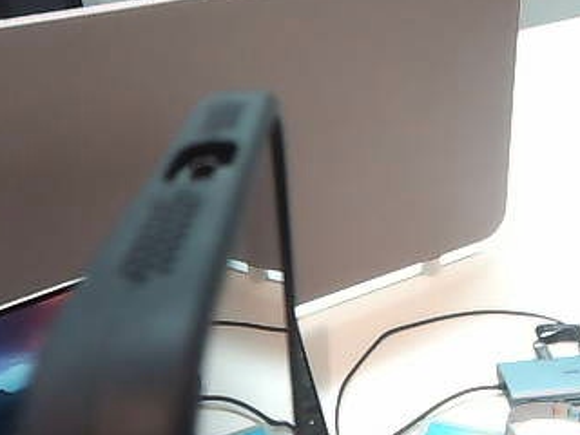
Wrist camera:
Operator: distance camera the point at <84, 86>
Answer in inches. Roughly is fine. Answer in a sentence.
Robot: Measured from the camera, the point at <84, 86> is 26 in away.
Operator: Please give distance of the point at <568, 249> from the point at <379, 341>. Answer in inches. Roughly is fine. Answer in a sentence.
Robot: The real-world distance between the point at <568, 249> and the point at <379, 341> is approximately 11 in.
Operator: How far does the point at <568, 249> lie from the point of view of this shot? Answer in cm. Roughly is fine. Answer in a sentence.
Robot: The distance from the camera to the point at <568, 249> is 96 cm.
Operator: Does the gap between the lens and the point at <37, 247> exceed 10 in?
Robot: Yes
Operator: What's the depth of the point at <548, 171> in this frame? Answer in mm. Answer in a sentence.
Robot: The point at <548, 171> appears at a camera distance of 1155 mm.
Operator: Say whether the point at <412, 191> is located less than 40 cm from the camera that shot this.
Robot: No
